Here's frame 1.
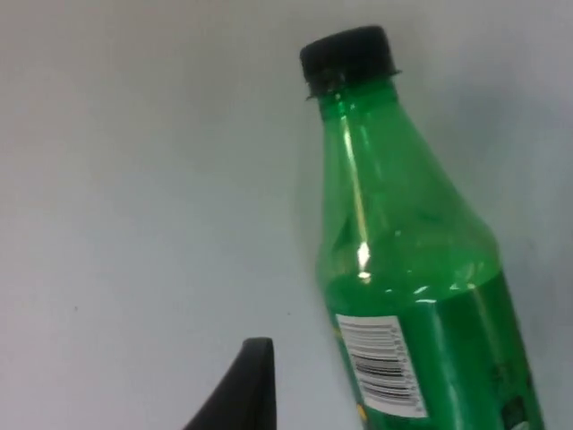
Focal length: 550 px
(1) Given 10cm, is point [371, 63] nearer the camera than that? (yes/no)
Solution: no
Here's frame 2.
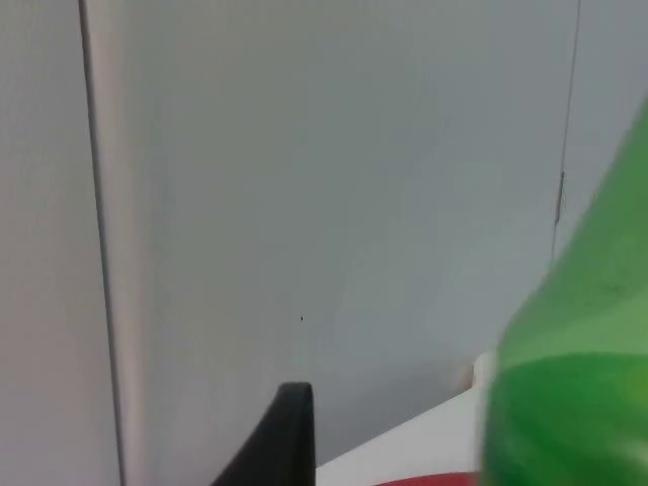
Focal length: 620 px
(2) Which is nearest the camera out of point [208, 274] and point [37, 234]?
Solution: point [37, 234]
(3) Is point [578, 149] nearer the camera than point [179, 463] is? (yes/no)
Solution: no
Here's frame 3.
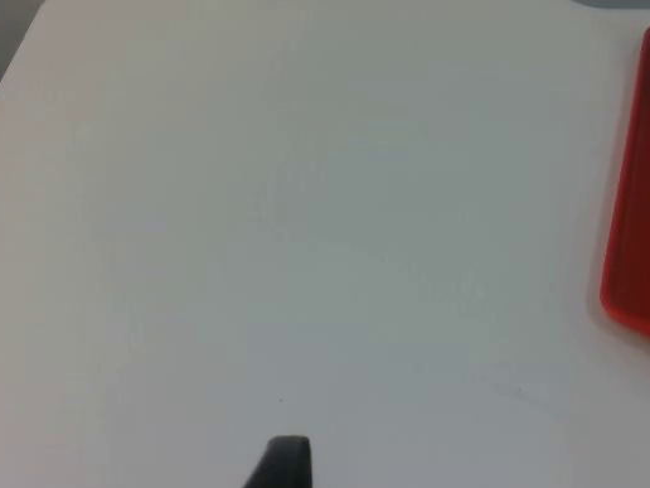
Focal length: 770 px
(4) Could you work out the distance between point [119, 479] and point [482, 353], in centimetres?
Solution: 22.0cm
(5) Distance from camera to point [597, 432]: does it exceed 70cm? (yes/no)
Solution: no
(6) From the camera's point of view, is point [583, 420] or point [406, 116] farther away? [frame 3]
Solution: point [406, 116]
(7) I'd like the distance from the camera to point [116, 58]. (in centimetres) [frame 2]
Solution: 24.6cm
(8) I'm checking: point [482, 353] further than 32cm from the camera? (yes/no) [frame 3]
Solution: yes
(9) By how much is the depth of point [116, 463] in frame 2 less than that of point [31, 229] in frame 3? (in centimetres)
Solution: 25.1cm
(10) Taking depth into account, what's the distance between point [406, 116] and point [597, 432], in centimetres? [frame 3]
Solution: 29.4cm
